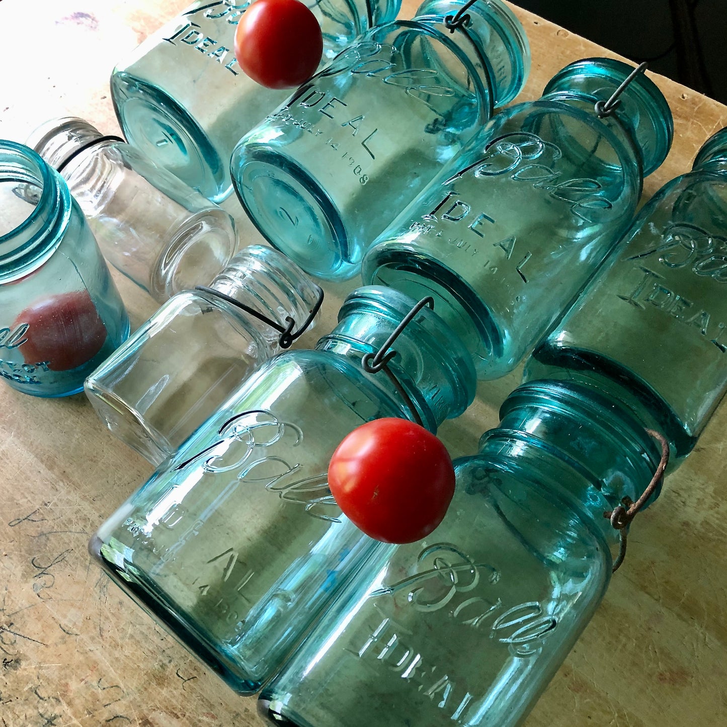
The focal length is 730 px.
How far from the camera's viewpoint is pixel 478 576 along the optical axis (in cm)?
44

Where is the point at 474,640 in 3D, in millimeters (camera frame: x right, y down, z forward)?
(64, 161, 423)

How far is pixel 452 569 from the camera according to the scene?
44 cm

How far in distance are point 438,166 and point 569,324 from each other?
0.19m

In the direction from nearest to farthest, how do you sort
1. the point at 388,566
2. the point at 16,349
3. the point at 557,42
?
the point at 388,566 → the point at 16,349 → the point at 557,42

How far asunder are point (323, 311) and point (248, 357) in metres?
0.09

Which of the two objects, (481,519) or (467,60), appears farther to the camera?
(467,60)

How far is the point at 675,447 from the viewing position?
48 cm

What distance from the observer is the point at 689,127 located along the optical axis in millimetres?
705

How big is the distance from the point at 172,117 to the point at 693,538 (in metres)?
0.54

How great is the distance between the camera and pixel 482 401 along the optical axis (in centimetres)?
59

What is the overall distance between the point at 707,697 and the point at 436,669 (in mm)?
217

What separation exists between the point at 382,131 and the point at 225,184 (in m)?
0.17

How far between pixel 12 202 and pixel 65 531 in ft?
0.90

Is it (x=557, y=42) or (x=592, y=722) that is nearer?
(x=592, y=722)

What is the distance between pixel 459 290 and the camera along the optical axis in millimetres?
490

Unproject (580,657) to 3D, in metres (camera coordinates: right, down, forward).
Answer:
(0.15, 0.21, 0.51)

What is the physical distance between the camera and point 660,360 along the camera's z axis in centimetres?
48

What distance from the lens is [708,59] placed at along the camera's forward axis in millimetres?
1349

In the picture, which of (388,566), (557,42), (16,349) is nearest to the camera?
(388,566)

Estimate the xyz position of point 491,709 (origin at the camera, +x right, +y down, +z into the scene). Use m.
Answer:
(0.07, 0.20, 0.42)

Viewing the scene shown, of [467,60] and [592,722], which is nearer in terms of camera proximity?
[592,722]

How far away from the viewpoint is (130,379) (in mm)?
537
